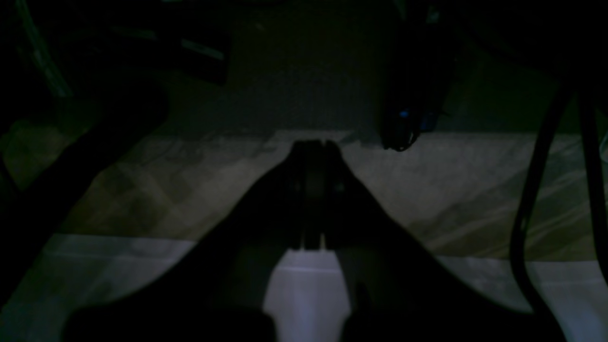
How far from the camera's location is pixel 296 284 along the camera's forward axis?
92.0cm

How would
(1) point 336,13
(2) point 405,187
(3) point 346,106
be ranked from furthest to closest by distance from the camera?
(2) point 405,187 → (3) point 346,106 → (1) point 336,13

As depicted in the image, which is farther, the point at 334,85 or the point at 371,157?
the point at 371,157

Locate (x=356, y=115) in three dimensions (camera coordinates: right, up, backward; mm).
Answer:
(126, 154, -681)

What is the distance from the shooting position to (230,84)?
0.644 metres

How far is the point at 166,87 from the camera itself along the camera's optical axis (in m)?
0.656

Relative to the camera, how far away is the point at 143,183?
894 millimetres

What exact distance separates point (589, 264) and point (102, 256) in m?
1.951

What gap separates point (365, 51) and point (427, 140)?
0.309 metres

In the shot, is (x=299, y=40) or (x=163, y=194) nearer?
(x=299, y=40)

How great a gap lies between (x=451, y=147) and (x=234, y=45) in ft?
2.079

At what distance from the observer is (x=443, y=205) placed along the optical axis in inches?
34.73

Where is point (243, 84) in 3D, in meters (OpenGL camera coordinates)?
(-0.163, 0.222, -0.642)

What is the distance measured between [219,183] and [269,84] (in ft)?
1.314

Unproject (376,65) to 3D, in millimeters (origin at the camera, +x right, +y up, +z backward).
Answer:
(156, 251, -597)

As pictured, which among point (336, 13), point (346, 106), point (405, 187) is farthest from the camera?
point (405, 187)

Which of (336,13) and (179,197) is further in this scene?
(179,197)

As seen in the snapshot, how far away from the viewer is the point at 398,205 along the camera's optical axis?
893 mm

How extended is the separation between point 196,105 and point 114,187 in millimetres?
512

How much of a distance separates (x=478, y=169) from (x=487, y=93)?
252 millimetres

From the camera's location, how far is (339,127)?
27.91 inches

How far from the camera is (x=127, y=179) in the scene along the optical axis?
0.885 meters

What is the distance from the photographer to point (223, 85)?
645mm
